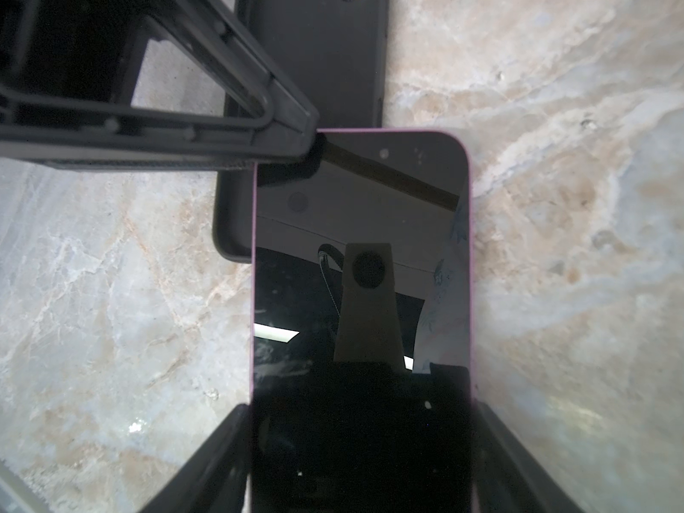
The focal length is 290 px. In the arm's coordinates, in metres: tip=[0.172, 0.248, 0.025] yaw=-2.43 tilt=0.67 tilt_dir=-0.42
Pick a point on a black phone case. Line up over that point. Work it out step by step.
Black phone case: pixel (322, 39)
Going straight down, the gripper lands at: (356, 421)
Error right in the picture ≈ -0.017 m
Error up in the picture ≈ 0.141 m
Picture right, in the arm's axes = (cos(yaw), sin(yaw)) = (cos(-2.43), sin(-2.43)) = (-0.757, -0.653)
Picture up, in the arm's axes = (-sin(yaw), cos(yaw)) = (0.653, -0.757)
Move = error right × picture right + error up × picture up = -0.017 × (-0.757, -0.653) + 0.141 × (0.653, -0.757) = (0.105, -0.096) m
Goal = tip + move = (0.172, 0.248) + (0.105, -0.096) = (0.277, 0.152) m
Distance to move = √(0.105² + (-0.096)²) = 0.142 m
Lined up before moving (within 0.02 m)? 0.142 ≥ 0.02, so no
